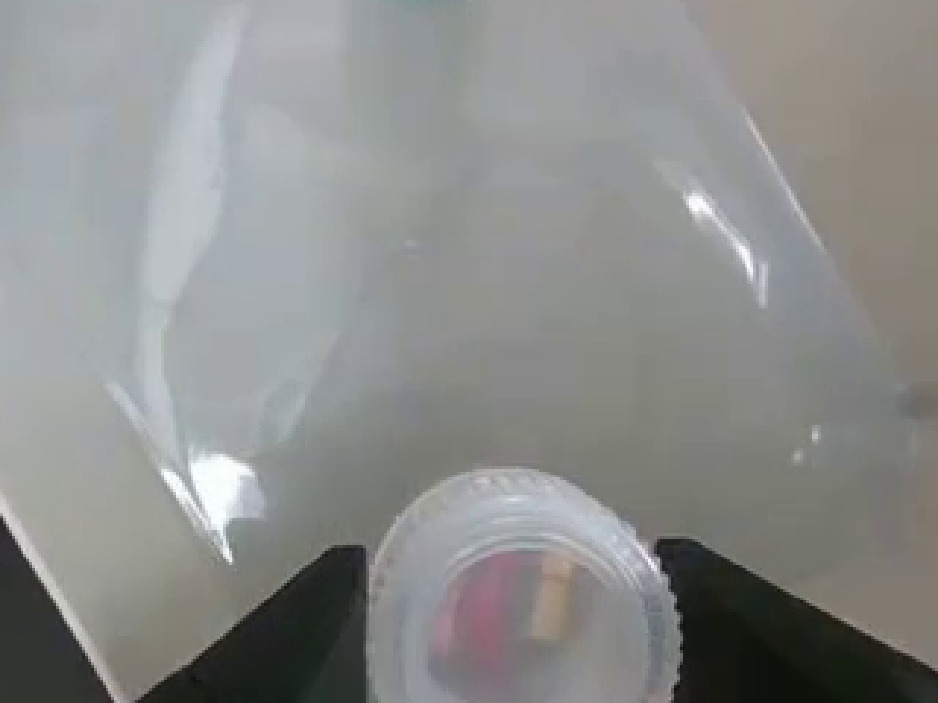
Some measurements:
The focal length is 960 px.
The lateral shift required before the jaws line up with the white cap is 0.002 meters to the left.
